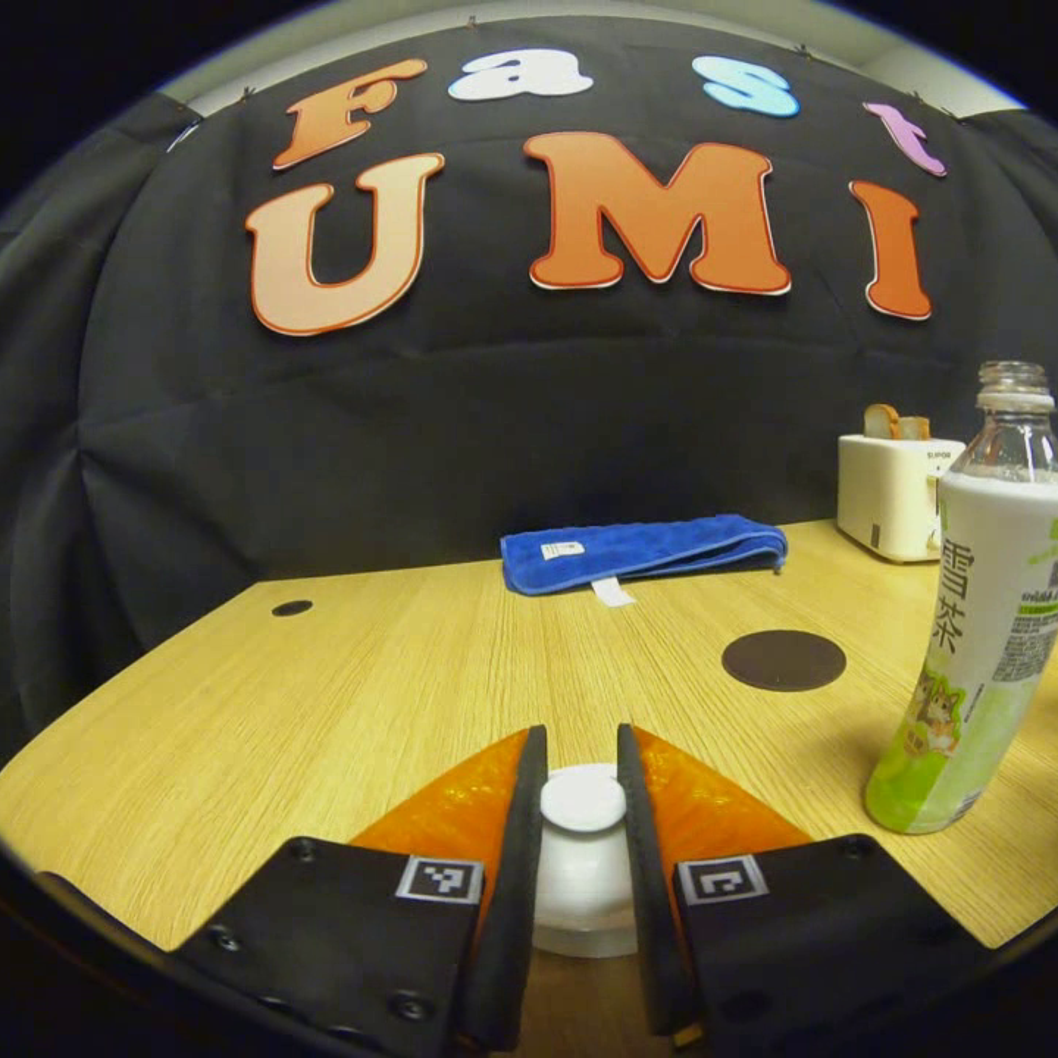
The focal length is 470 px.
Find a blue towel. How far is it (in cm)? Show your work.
Location: (557, 560)
Opposite edges: (503, 567), (781, 534)
Size in pixels = √((781 - 503)² + (567 - 534)²) = 280 px
Physical size ≈ 34.2 cm
Distance = focal length · physical size / size in pixels = 470 · 34.2 / 280 = 57.4 cm
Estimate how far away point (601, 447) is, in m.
0.59
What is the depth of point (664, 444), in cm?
58.9
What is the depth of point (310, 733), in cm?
26.2
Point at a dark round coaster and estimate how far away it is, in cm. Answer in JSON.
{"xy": [781, 659], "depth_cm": 32.8}
